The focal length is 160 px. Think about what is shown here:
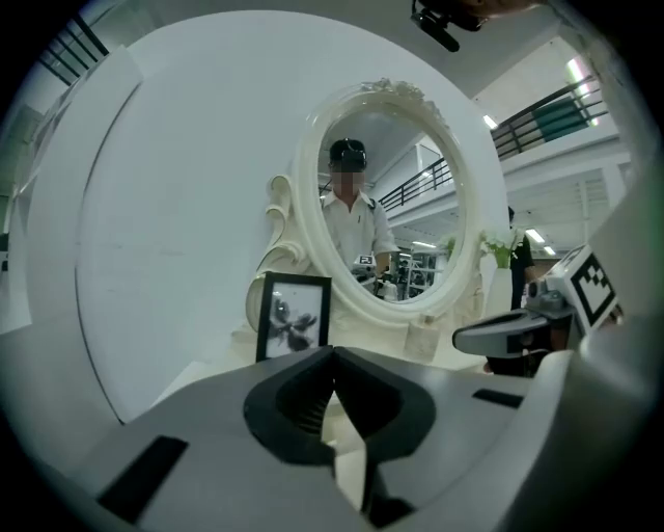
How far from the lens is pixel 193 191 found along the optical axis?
0.901ft

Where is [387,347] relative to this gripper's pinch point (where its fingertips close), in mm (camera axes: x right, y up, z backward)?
(119, -128, -212)

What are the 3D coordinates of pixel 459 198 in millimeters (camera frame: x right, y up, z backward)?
(414, 224, -402)

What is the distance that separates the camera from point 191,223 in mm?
279

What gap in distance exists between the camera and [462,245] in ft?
1.274

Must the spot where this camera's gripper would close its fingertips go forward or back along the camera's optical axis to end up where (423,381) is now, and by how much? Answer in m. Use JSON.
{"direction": "back", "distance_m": 0.058}

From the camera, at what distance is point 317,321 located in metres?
0.251

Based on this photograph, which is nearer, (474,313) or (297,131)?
(297,131)

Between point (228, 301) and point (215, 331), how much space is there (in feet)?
0.283

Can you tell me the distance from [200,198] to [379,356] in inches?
17.15

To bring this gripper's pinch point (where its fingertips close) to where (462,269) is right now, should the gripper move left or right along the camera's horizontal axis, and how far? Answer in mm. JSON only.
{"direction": "right", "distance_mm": 356}

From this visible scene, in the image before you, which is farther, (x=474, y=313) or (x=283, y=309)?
(x=474, y=313)

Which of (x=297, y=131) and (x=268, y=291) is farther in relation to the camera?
(x=297, y=131)

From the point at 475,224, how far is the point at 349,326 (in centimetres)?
48.1

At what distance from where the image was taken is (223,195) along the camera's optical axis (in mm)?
282

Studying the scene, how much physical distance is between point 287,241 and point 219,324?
242mm

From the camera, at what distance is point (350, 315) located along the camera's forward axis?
12.26 inches

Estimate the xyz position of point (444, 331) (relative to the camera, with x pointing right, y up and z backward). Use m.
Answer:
(0.318, -0.181, -0.367)

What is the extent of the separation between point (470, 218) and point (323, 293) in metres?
0.502

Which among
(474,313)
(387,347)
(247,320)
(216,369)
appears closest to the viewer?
(216,369)

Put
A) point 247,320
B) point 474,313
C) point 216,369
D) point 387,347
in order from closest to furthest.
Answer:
point 216,369, point 247,320, point 387,347, point 474,313

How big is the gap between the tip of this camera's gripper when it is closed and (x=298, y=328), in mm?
155

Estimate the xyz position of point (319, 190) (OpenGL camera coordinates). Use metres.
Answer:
(-0.026, 0.157, -0.299)

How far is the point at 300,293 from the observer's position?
0.259m

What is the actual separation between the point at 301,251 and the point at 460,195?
1.732 feet

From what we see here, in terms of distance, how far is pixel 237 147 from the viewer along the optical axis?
0.278 meters

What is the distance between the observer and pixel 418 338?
266 mm
